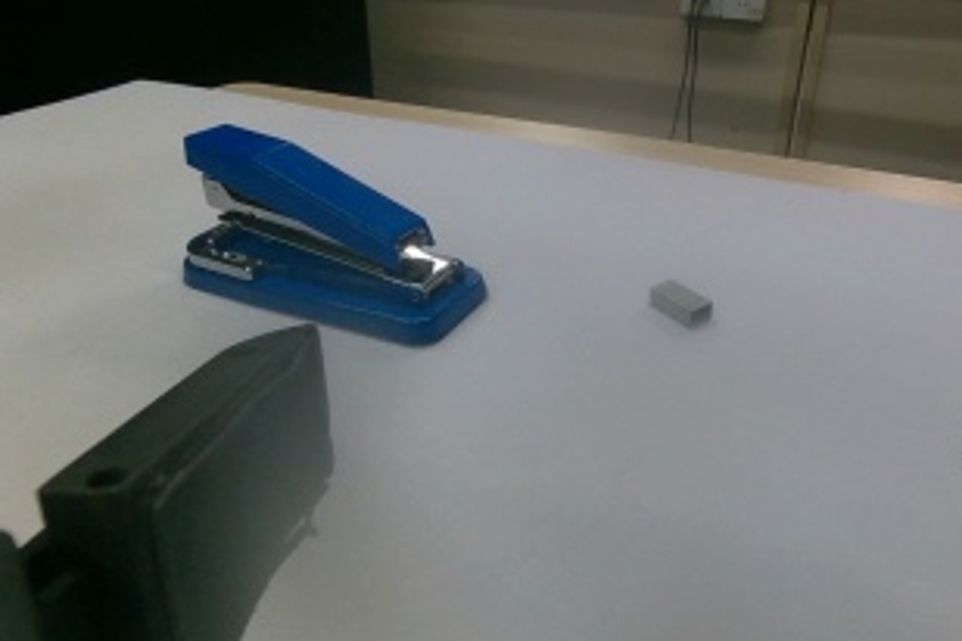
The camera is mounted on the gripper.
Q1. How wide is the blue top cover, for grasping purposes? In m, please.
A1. roughly 0.026 metres

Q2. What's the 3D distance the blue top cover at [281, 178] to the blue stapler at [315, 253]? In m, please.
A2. roughly 0.032 metres

